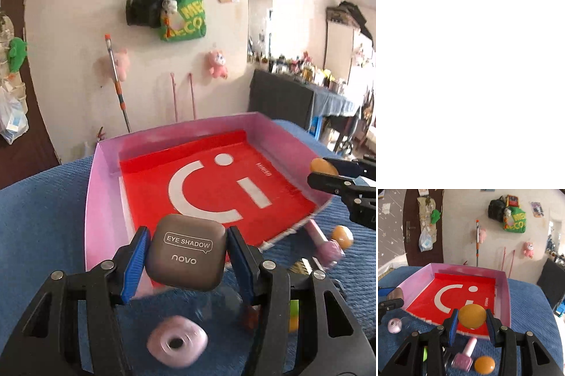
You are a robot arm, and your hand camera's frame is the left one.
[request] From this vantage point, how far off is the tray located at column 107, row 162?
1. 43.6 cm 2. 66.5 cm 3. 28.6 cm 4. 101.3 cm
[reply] 3
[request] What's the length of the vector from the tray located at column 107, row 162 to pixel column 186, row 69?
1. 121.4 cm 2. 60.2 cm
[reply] 1
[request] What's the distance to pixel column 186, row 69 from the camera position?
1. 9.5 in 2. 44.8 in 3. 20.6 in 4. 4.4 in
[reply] 2
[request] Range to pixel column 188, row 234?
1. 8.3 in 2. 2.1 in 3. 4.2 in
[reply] 3
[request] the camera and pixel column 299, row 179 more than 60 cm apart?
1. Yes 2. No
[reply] 2
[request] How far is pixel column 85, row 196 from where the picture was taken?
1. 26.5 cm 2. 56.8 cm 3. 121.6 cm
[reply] 1
